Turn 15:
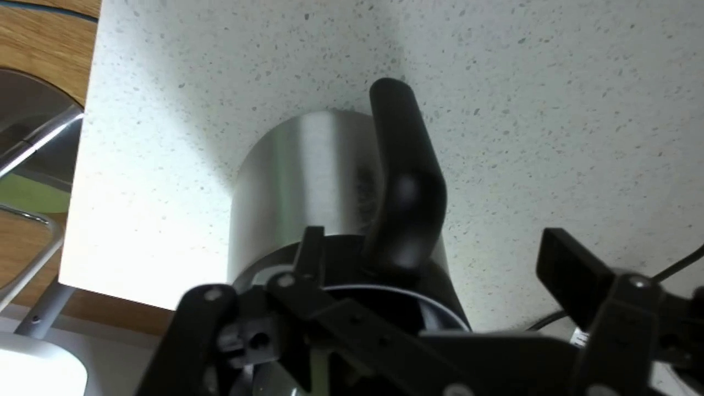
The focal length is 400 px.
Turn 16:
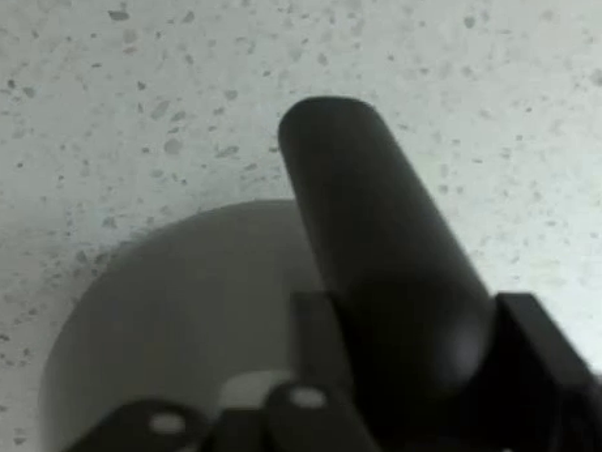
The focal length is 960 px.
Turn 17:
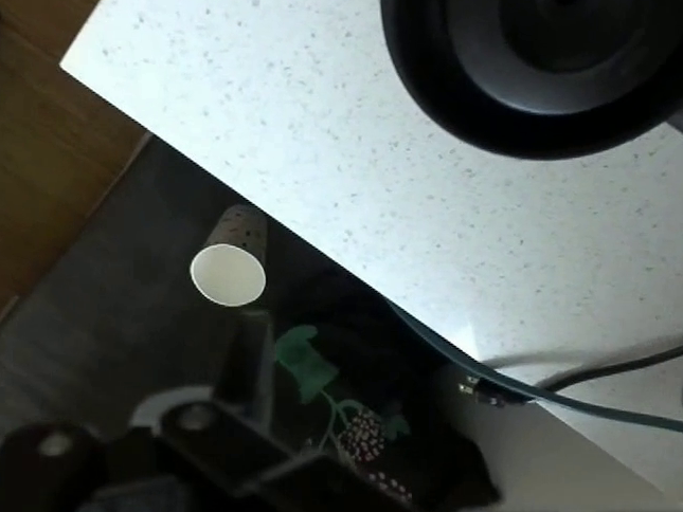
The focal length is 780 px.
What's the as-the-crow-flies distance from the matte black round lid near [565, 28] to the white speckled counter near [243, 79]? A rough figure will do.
approx. 24 cm
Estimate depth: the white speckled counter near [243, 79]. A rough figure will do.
approx. 48 cm
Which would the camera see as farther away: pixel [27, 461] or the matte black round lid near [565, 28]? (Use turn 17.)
the matte black round lid near [565, 28]
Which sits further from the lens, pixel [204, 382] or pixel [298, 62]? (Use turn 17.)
pixel [204, 382]
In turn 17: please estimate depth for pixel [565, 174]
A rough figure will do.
approx. 51 cm
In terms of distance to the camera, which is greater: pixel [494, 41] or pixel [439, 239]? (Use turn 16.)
pixel [494, 41]
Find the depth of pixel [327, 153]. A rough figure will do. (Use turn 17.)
approx. 51 cm
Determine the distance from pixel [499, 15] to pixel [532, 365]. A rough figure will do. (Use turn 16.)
approx. 18 cm
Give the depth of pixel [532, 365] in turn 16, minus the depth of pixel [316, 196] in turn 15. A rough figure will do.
-8 cm
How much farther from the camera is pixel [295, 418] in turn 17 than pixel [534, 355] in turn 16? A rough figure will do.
87 cm
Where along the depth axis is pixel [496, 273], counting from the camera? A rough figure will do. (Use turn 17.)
approx. 56 cm
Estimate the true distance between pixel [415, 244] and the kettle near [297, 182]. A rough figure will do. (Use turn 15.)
approx. 10 cm
